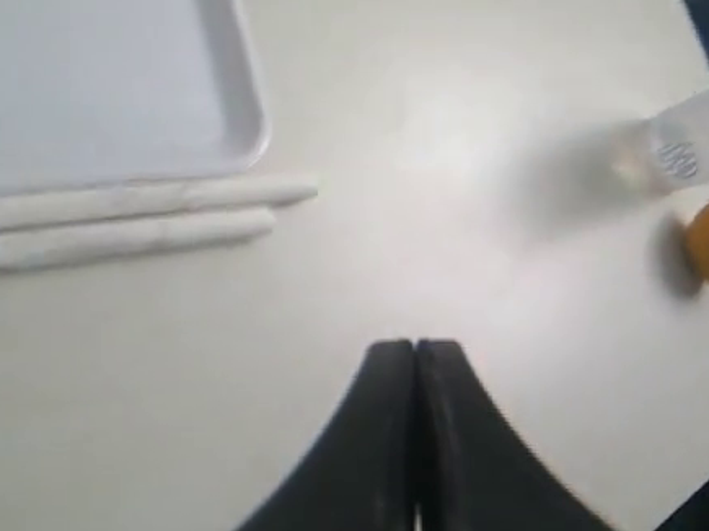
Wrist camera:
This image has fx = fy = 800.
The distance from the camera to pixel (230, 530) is 13.1 inches.
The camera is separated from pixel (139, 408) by 12.7 inches.
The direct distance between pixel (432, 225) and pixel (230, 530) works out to 7.4 inches.
